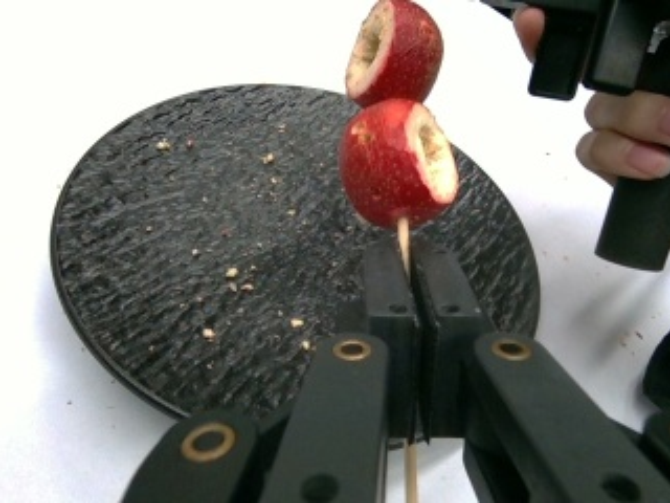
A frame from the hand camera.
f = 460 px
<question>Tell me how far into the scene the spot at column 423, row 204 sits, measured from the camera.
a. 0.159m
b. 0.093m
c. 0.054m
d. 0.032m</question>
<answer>b</answer>
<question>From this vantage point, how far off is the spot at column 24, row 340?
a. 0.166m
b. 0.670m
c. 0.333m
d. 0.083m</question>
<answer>a</answer>
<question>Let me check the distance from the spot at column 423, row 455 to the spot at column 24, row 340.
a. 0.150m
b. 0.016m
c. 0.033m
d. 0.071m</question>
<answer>a</answer>
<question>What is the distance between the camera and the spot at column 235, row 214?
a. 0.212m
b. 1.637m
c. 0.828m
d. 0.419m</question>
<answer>a</answer>
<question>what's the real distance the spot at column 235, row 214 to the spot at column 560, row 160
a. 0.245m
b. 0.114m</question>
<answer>a</answer>
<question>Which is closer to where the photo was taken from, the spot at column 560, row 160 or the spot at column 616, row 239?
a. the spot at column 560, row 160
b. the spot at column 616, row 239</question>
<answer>b</answer>
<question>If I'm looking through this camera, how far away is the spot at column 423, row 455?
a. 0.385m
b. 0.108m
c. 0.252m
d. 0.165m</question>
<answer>d</answer>
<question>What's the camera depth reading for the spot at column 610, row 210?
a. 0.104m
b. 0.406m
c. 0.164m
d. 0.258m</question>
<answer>c</answer>
